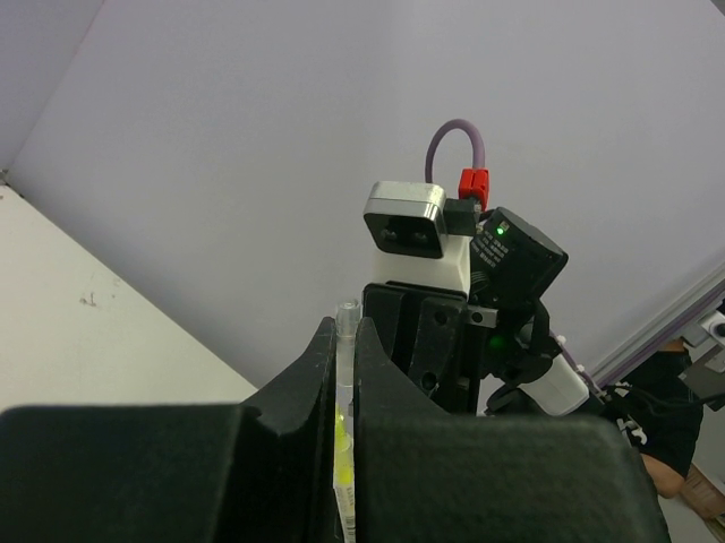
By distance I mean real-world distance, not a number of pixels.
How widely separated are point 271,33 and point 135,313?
50.9 centimetres

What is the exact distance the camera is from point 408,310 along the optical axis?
24.8cm

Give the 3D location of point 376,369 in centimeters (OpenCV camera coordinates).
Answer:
(0.2, 2.1, 9.8)

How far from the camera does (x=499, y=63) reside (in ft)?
2.177

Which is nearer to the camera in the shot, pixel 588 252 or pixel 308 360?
pixel 308 360

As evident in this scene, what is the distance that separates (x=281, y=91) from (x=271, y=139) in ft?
0.260

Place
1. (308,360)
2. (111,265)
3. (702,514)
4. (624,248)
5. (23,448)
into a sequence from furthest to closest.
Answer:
1. (702,514)
2. (111,265)
3. (624,248)
4. (308,360)
5. (23,448)

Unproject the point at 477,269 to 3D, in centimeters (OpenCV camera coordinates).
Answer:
(7.5, -0.4, 30.9)

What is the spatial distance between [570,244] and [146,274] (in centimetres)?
76.3

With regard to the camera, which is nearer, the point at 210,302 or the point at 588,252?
the point at 588,252

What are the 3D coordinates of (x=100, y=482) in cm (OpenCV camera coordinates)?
(-2.0, 1.6, 3.3)

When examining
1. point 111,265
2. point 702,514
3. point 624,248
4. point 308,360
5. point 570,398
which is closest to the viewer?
point 308,360

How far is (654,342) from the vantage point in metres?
0.733

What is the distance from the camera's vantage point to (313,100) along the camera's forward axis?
0.714m

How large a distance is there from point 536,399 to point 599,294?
0.358m

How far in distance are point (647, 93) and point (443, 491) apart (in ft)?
2.598

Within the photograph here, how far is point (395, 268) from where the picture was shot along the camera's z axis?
10.48 inches

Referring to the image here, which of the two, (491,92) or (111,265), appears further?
(111,265)

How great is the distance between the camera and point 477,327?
25.4 cm

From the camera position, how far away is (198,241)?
2.640ft

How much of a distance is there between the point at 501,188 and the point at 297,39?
1.316ft

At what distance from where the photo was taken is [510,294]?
307 mm

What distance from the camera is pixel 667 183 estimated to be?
68.3 cm
